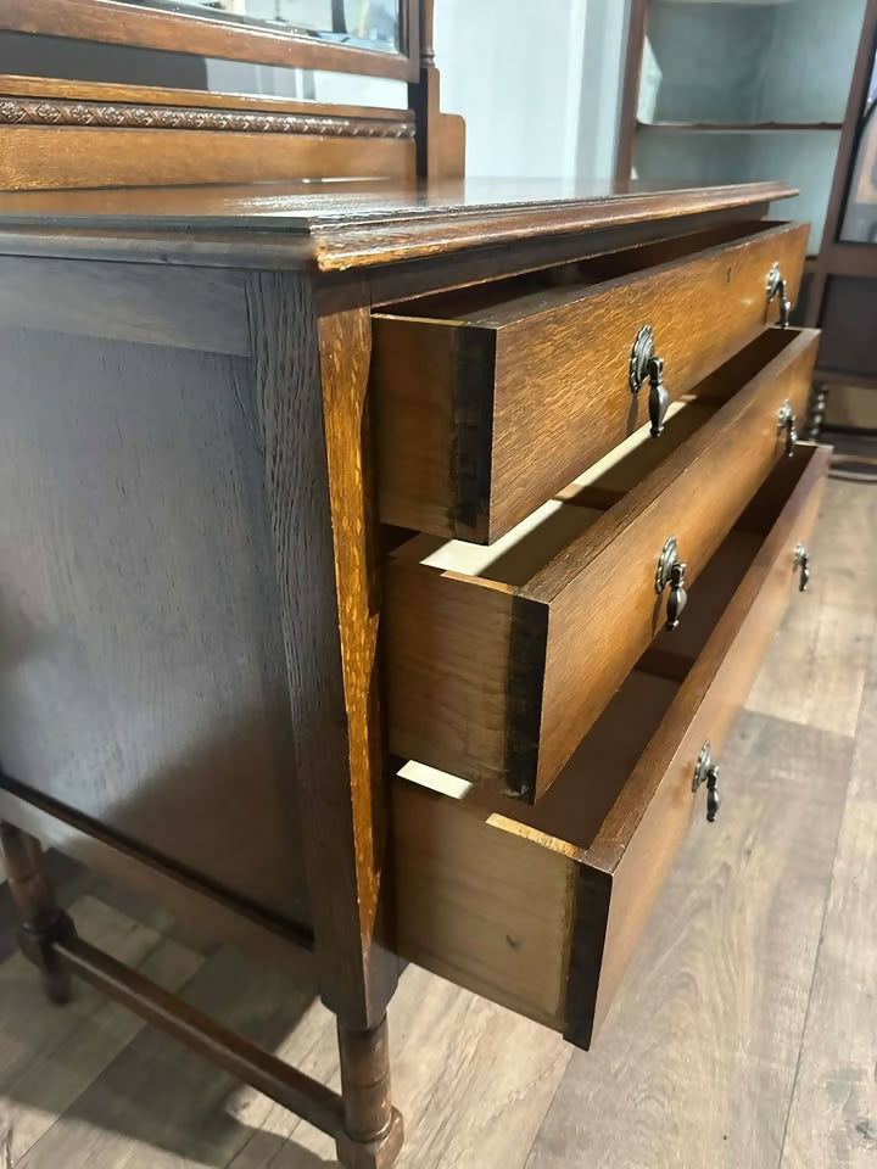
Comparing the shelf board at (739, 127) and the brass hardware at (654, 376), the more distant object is the shelf board.
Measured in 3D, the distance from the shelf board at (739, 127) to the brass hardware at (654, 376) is 1.9 m.
